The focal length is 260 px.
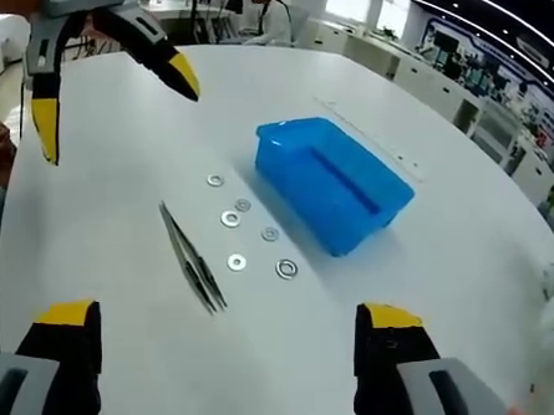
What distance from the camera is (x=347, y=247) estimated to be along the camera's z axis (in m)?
0.24

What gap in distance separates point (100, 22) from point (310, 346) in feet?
1.08

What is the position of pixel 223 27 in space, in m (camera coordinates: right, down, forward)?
(-0.440, -1.692, 2.025)

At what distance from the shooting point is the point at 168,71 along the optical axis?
0.20 m

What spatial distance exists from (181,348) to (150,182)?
0.18 m

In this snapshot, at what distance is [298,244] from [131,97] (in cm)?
37.4

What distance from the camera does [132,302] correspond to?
0.563 feet

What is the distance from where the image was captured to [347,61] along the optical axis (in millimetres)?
986

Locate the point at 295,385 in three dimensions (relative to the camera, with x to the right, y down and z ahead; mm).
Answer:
(20, 132, 163)

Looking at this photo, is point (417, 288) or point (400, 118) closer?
point (417, 288)

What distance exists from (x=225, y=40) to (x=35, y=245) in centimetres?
243.8

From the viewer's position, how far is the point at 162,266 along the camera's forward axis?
0.20 meters

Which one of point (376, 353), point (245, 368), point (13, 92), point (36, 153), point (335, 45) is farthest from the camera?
point (335, 45)

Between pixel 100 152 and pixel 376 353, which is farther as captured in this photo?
pixel 100 152

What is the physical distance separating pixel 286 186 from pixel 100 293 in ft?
0.69

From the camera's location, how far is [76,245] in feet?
0.60

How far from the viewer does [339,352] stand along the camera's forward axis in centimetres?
18.9

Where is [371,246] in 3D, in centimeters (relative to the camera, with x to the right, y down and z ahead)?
(10.6, 4.4, 27.8)

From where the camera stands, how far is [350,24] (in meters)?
4.20

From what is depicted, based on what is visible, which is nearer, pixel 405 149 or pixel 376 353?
pixel 376 353

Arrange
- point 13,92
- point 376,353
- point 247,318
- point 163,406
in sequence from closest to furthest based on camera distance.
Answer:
point 376,353 < point 163,406 < point 247,318 < point 13,92

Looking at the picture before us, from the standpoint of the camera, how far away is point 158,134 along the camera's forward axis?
1.054 feet

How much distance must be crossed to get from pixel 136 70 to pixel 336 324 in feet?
2.00
